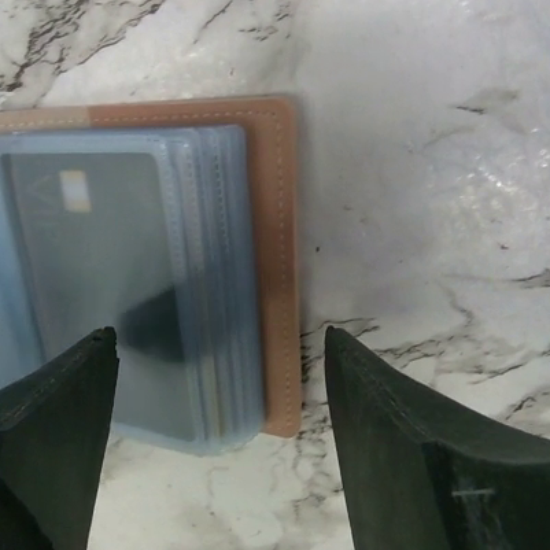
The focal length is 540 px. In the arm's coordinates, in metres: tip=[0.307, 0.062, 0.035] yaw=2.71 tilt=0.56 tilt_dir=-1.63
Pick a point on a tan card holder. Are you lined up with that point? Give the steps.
Tan card holder: pixel (268, 118)
Where the gripper would land: (219, 343)
Gap right in the image ~ 0.011 m
Gap up in the image ~ 0.058 m
Image right, in the arm's axes = (cos(yaw), sin(yaw)) = (cos(2.71), sin(2.71)) = (-0.908, 0.418)
Image up, in the arm's axes = (-sin(yaw), cos(yaw)) = (-0.418, -0.908)
Move = gap right * image right + gap up * image up = 0.011 * (-0.908, 0.418) + 0.058 * (-0.418, -0.908) = (-0.034, -0.048) m
New position = tip + move = (0.307, 0.062) + (-0.034, -0.048) = (0.273, 0.014) m
Length of the move = sqrt((-0.034)**2 + (-0.048)**2) = 0.059 m
Lined up (within 0.02 m)? 0.059 >= 0.02, so no
